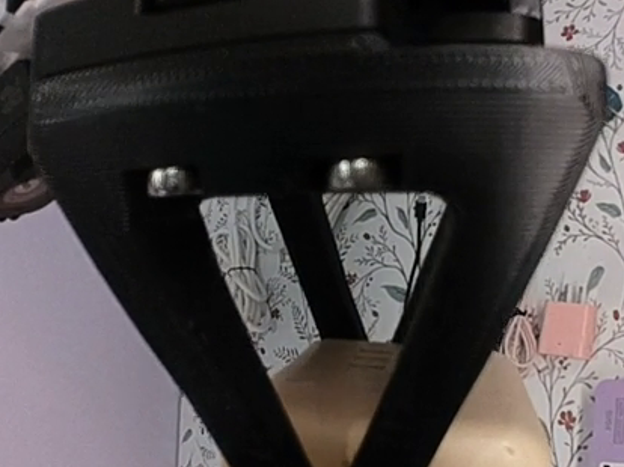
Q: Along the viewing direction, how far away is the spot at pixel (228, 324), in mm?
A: The spot at pixel (228, 324) sits about 68 mm away.
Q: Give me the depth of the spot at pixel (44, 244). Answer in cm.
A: It's roughly 58.5 cm from the lens.
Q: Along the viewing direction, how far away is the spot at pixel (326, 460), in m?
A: About 0.074 m from the camera.
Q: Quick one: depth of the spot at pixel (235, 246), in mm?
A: It's 686 mm away.
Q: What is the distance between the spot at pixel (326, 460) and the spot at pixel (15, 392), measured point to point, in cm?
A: They're about 58.7 cm apart.
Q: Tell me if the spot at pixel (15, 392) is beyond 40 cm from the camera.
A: yes
